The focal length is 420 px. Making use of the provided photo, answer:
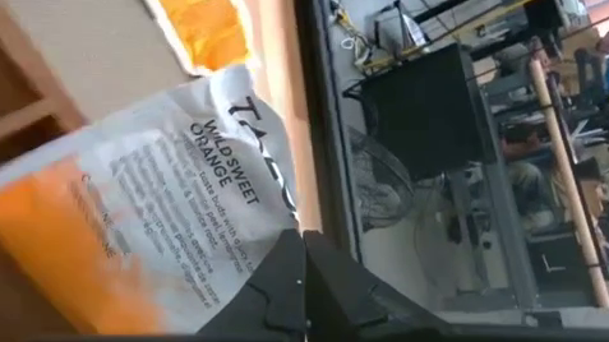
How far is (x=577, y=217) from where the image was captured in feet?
6.665

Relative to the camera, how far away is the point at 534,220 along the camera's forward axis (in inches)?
103.54

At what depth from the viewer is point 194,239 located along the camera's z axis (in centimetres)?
9.7

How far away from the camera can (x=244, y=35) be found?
0.257 m

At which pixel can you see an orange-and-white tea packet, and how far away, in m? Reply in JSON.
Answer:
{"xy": [133, 213], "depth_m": 0.092}

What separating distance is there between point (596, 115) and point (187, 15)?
2.883 meters

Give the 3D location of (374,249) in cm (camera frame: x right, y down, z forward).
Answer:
(34.0, 38.9, 208.4)

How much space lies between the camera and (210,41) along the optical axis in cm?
22.8

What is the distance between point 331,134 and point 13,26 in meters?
0.223

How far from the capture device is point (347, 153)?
0.307 meters

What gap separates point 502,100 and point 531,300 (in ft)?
3.594

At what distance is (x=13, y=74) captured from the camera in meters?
0.104

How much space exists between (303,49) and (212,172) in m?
0.244

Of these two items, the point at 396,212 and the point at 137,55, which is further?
the point at 396,212

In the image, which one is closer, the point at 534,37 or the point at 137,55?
the point at 137,55

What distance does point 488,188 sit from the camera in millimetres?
2327

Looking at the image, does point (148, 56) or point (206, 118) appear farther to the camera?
point (148, 56)

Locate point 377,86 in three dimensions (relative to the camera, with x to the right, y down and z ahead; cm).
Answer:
(38.4, -45.6, 228.8)
